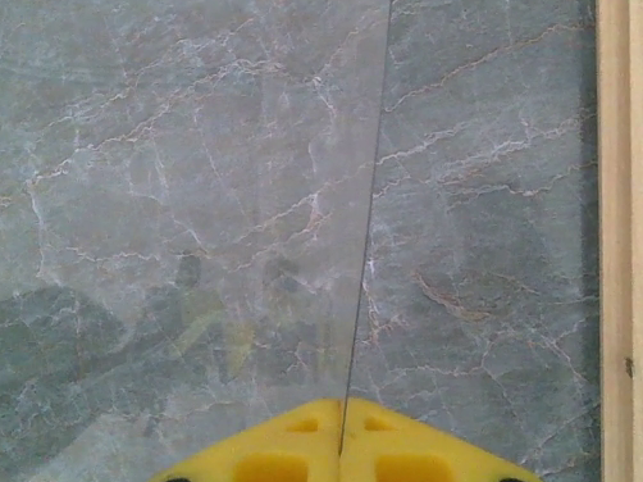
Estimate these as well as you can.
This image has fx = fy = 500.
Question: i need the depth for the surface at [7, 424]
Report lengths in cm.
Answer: 24.7 centimetres, roughly.

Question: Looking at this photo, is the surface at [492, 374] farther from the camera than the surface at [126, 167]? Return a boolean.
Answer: false

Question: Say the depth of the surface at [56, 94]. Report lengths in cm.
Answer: Depth: 22.7 centimetres.

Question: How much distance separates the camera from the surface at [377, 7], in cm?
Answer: I'd estimate 17.8 centimetres.

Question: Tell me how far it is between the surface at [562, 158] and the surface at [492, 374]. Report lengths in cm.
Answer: My estimate is 7.8 centimetres.

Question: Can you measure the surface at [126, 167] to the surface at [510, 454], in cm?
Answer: Best guess: 18.8 centimetres.

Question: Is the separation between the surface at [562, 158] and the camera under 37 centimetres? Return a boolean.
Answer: true

